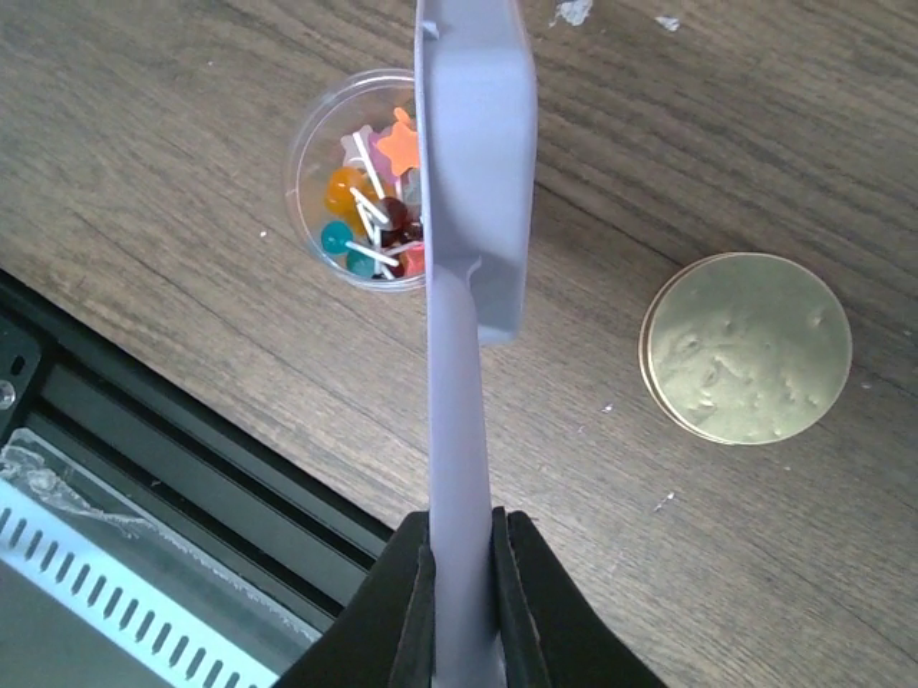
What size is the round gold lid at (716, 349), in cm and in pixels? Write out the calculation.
Actual size ≈ 8.5 cm
Edges: (640, 349), (851, 349)
Apparent size = 851 - 640 = 211 px
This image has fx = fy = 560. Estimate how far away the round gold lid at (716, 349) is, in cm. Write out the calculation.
Distance from the camera = focal length × actual size / apparent size = 560 × 8.5 / 211 = 22.6 cm
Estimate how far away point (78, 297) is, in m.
0.298
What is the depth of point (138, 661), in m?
0.290
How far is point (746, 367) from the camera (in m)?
0.242
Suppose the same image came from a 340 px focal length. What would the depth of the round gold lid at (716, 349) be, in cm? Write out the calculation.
Distance from the camera = focal length × actual size / apparent size = 340 × 8.5 / 211 = 13.7 cm
